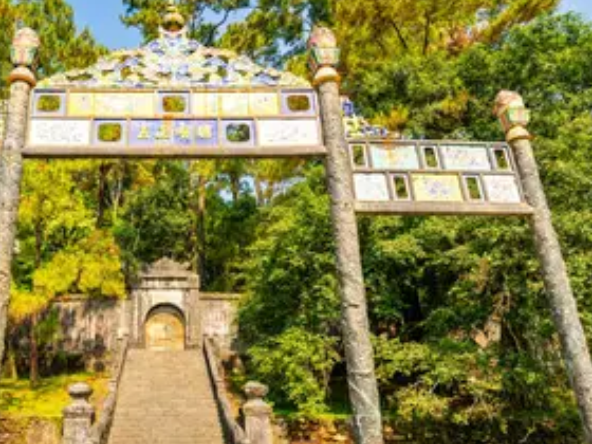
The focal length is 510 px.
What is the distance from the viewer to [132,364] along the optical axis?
15.1 m

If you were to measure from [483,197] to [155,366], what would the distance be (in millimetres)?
12195

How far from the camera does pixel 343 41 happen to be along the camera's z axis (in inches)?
609

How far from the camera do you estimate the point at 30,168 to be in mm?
13219

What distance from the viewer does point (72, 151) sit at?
480 cm

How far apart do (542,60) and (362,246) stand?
540 centimetres

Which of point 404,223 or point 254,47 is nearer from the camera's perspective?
point 404,223

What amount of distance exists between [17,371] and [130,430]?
8.45 m

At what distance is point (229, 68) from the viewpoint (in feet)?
18.6

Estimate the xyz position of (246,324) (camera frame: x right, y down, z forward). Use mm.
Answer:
(-1528, 3004, 14723)

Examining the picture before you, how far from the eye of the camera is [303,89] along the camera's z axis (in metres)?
5.69

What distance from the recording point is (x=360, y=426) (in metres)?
4.54

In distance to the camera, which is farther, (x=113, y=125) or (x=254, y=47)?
(x=254, y=47)

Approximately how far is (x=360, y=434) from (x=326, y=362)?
792 centimetres

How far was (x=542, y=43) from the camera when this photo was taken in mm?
13316

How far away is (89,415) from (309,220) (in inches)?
264

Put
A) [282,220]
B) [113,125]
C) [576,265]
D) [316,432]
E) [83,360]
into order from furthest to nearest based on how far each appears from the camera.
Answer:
[83,360] > [282,220] > [316,432] > [576,265] > [113,125]

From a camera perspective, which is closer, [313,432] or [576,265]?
[576,265]

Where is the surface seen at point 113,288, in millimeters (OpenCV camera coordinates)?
(-5409, 1974, 14128)

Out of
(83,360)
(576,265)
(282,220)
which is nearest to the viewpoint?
(576,265)

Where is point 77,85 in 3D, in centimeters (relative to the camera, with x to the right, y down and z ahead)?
(-232, -145, 509)

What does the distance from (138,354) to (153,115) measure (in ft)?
42.1

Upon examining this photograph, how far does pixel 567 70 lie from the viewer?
13467mm
